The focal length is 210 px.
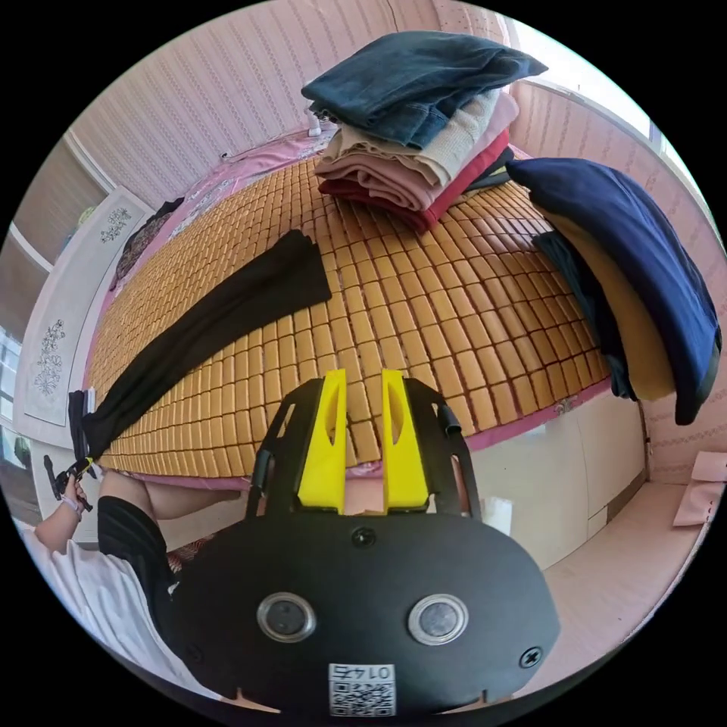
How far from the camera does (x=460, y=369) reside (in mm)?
177

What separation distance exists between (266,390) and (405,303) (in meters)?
0.169

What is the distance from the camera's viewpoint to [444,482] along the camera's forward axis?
6.1 cm

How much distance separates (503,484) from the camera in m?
0.497

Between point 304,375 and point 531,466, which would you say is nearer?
point 304,375

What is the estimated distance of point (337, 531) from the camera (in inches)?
1.77

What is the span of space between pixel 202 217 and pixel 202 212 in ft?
0.241

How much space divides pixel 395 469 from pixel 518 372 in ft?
0.542

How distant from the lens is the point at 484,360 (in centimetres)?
17.4

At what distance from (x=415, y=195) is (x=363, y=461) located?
0.257 meters

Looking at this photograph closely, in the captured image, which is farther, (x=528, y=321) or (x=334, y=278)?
(x=334, y=278)

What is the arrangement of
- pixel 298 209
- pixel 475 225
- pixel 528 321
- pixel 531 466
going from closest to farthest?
pixel 528 321 → pixel 475 225 → pixel 298 209 → pixel 531 466

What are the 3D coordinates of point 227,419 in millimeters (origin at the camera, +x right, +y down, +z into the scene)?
(-155, 54, 207)

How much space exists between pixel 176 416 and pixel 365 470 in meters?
0.272

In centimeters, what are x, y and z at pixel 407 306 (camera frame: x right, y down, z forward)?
(4.2, -6.5, 20.5)

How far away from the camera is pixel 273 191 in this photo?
0.362 metres

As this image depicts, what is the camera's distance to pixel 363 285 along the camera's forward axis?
0.730 ft

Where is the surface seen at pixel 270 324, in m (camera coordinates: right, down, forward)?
(-0.111, -0.055, 0.232)

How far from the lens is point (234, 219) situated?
1.181 ft

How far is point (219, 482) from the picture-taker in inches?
7.95

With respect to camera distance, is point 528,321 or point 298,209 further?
point 298,209

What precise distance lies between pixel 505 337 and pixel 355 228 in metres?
0.233

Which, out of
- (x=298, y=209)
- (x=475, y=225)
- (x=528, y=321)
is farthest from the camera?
(x=298, y=209)
